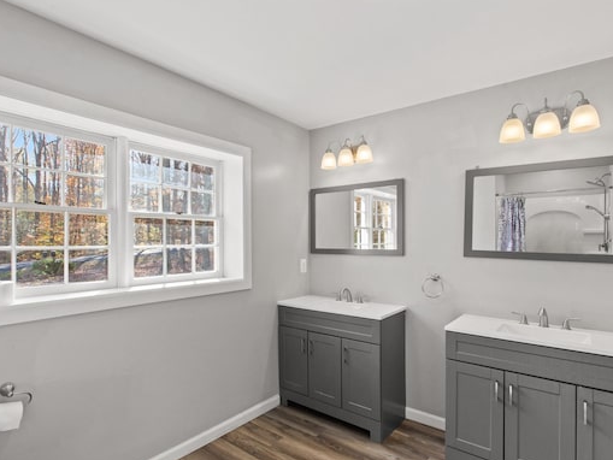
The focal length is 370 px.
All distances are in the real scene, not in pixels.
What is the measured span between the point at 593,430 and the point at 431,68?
86.2 inches

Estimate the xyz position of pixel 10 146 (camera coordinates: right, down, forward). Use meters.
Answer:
(-1.53, -0.43, 1.79)

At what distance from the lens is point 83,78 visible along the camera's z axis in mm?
1887

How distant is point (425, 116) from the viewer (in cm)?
301

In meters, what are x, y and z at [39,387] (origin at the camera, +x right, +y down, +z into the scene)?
(-1.30, 0.77, 1.70)

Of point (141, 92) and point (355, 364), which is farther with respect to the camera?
point (355, 364)

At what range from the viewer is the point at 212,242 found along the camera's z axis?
292cm

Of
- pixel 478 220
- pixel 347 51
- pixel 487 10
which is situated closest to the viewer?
pixel 487 10

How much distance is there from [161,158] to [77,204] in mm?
663

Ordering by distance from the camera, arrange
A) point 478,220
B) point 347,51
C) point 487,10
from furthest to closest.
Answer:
point 478,220 > point 347,51 > point 487,10

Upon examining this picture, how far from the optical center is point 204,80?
2479 millimetres

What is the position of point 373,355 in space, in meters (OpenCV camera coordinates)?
(0.48, 0.91, 2.71)

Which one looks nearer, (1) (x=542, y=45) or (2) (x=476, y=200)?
(1) (x=542, y=45)

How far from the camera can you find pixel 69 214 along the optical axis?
1997mm

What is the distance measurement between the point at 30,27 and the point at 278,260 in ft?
7.48

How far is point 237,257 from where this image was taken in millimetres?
2898

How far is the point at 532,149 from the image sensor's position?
260 centimetres

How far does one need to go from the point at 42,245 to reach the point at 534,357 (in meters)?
2.76

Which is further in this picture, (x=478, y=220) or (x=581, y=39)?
(x=478, y=220)

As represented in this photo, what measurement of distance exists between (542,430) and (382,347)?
0.98 metres

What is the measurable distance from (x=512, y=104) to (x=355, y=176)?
126cm

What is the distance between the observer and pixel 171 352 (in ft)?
7.65

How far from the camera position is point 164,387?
7.49ft
